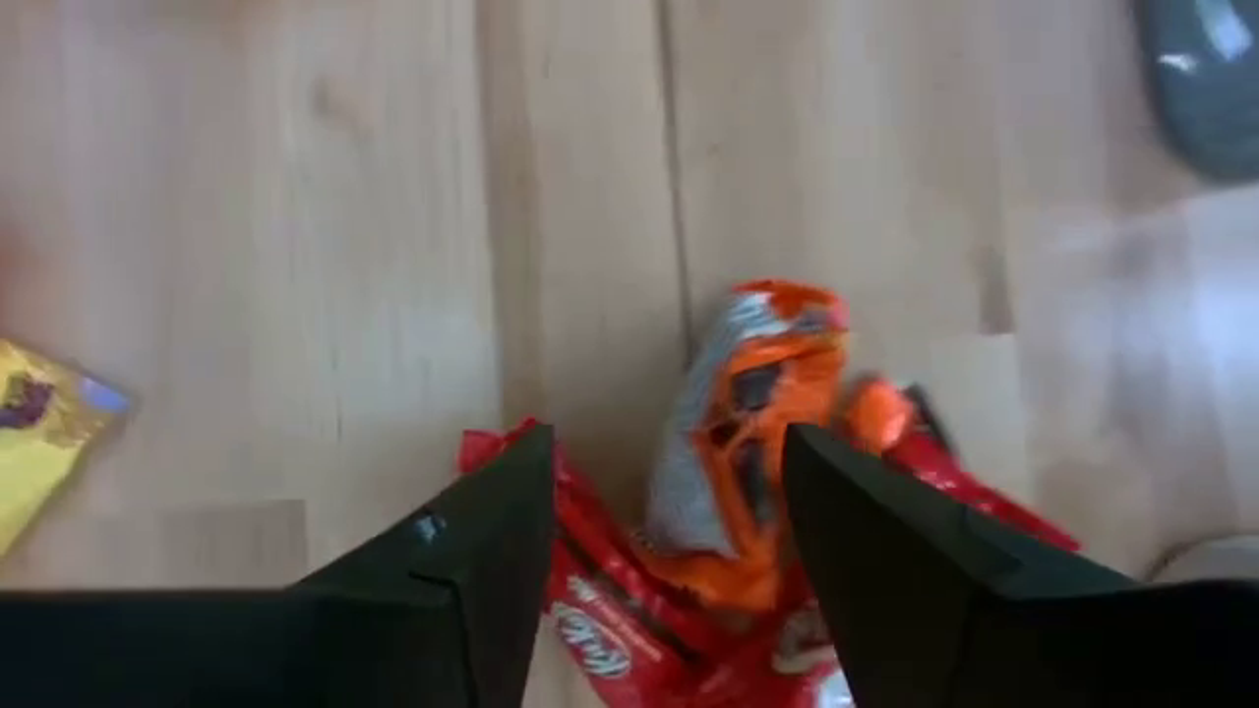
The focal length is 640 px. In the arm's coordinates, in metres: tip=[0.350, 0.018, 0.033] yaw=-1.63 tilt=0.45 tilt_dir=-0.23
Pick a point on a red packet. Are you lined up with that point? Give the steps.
Red packet: at (610, 620)
Going straight down, the gripper lands at: (667, 448)
Gap right in the picture ≈ -0.012 m
Gap up in the picture ≈ -0.035 m
Picture right, in the arm's axes = (cos(yaw), sin(yaw)) = (cos(-1.63), sin(-1.63)) = (-0.059, -0.998)
Picture up, in the arm's axes = (-sin(yaw), cos(yaw)) = (0.998, -0.059)
Move = gap right · picture right + gap up · picture up = -0.012 · (-0.059, -0.998) + (-0.035) · (0.998, -0.059) = (-0.034, 0.014) m
New position = tip + move = (0.350, 0.018) + (-0.034, 0.014) = (0.316, 0.032) m
Distance to move = √((-0.034)² + 0.014²) = 0.037 m
Lined up (within 0.02 m)? 0.037 ≥ 0.02, so no
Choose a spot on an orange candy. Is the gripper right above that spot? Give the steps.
Orange candy: at (758, 423)
Going straight down, the gripper lands at: (667, 448)
Gap right in the picture ≈ 0.018 m
Gap up in the picture ≈ 0.005 m
Picture right, in the arm's axes = (cos(yaw), sin(yaw)) = (cos(-1.63), sin(-1.63)) = (-0.059, -0.998)
Picture up, in the arm's axes = (-sin(yaw), cos(yaw)) = (0.998, -0.059)
Move = gap right · picture right + gap up · picture up = 0.018 · (-0.059, -0.998) + 0.005 · (0.998, -0.059) = (0.004, -0.018) m
New position = tip + move = (0.350, 0.018) + (0.004, -0.018) = (0.354, 0.000) m
Distance to move = √(0.004² + (-0.018)²) = 0.018 m
Lined up (within 0.02 m)? 0.018 < 0.02, so yes
